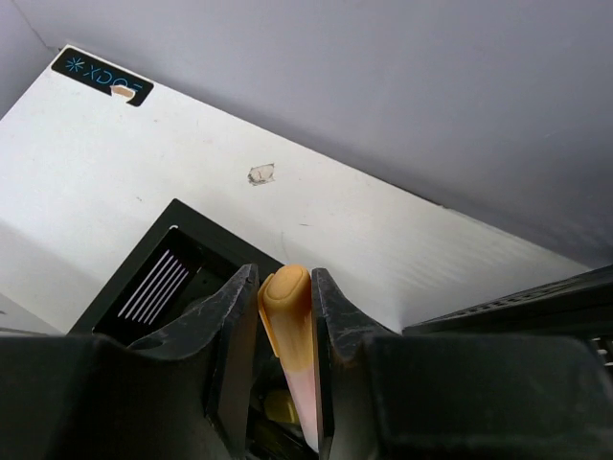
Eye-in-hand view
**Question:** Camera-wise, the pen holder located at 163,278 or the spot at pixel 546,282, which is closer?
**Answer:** Of the pen holder located at 163,278 and the spot at pixel 546,282, the shallower in depth is the pen holder located at 163,278.

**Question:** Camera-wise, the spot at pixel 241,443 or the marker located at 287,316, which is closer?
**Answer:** Of the spot at pixel 241,443 and the marker located at 287,316, the shallower in depth is the spot at pixel 241,443.

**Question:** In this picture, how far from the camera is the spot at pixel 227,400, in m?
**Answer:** Seen from the camera, the spot at pixel 227,400 lies at a depth of 0.086 m.

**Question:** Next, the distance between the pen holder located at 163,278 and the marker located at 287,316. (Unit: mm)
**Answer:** In the real scene, the pen holder located at 163,278 and the marker located at 287,316 are separated by 152 mm, point to point.

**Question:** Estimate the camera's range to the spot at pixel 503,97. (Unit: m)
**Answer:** In camera coordinates, the spot at pixel 503,97 has a depth of 0.268 m.

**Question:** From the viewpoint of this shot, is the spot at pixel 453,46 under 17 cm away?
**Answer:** nope

